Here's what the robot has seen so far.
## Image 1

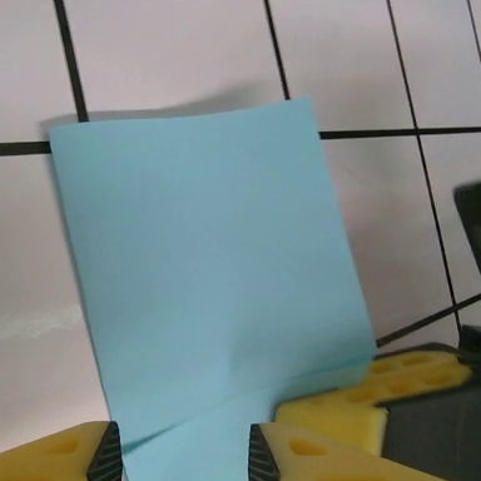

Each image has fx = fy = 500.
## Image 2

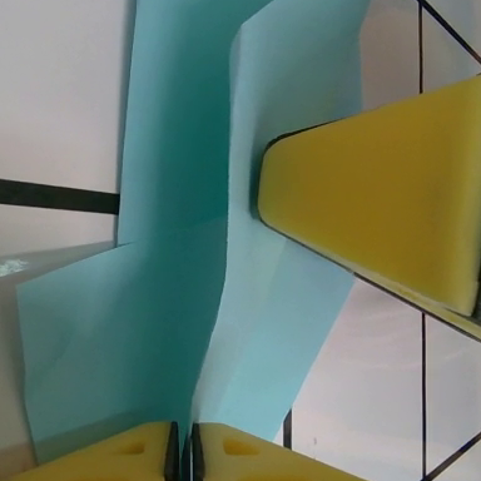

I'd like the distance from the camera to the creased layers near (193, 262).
Approximately 106mm.
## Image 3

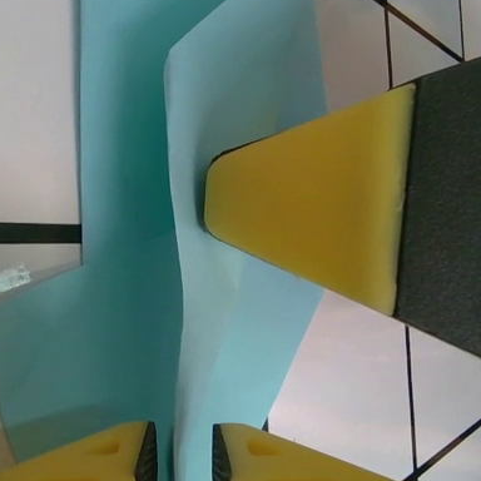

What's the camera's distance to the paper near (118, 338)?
Approximately 108mm.
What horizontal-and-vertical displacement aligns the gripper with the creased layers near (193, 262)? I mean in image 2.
Right by 2mm, up by 26mm.
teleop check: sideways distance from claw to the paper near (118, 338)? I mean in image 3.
Left by 15mm.
